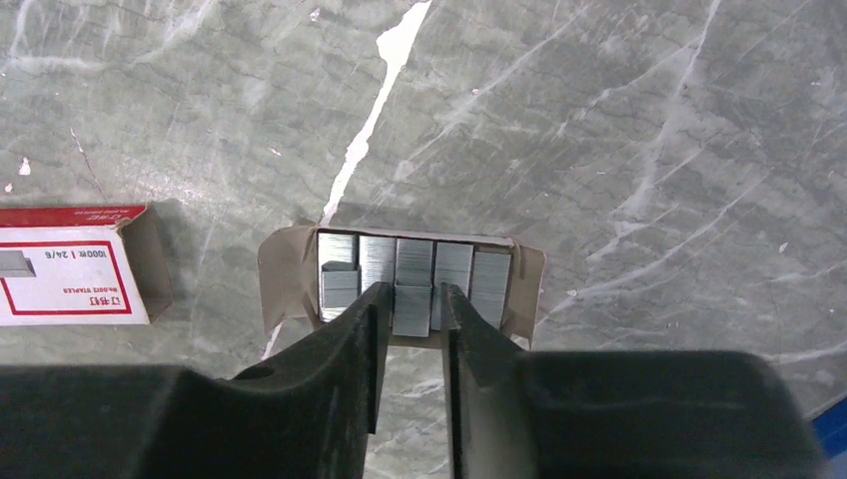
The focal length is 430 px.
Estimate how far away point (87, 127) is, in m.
0.143
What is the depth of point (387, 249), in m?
0.148
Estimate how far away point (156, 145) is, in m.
0.145
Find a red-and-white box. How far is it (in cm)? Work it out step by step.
Position in the image: (83, 268)
Opposite edges: (85, 207), (86, 324)
Apparent size = √((86 − 85)² + (324 − 207)²) = 117 px
Actual size ≈ 4.1 cm
Depth = focal length × actual size / apparent size = 430 × 4.1 / 117 = 15.1 cm
